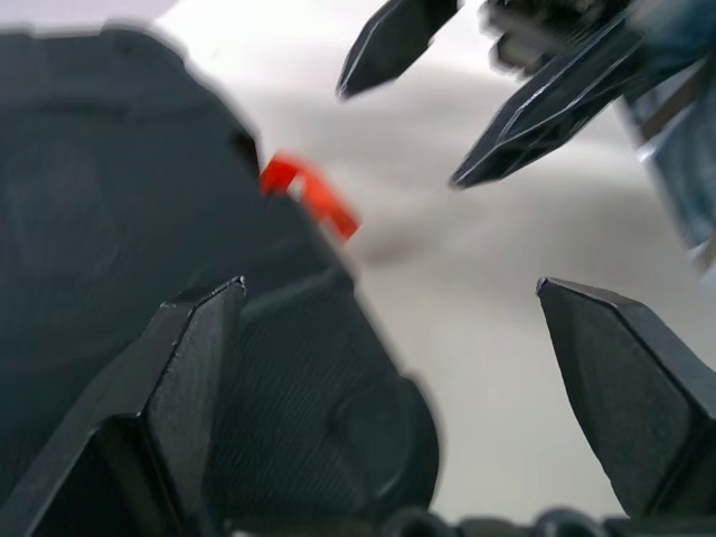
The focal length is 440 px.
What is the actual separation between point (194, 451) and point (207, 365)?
0.048ft

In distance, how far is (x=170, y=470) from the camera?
0.064 m

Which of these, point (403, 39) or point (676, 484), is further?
point (403, 39)

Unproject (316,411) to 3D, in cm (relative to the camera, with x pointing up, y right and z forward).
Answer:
(-3.4, -1.0, 10.6)

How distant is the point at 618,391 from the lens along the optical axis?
0.243 feet

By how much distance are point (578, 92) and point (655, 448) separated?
98 millimetres

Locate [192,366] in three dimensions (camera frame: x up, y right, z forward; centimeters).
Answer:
(-1.6, -2.7, 7.2)

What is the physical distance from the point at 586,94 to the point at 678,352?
0.283 ft

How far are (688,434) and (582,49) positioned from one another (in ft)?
0.367

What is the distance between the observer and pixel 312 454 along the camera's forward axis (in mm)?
99

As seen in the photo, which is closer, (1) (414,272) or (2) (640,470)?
(2) (640,470)

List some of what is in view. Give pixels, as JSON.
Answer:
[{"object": "case", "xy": [134, 279]}, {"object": "latch", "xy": [308, 196]}]

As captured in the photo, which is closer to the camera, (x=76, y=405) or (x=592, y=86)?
(x=76, y=405)

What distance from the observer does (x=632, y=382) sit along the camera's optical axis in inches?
2.77

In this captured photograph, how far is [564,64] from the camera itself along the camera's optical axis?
0.419 feet

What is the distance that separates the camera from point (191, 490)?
69 mm

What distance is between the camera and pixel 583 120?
0.432 ft

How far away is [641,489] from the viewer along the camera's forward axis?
6.9cm
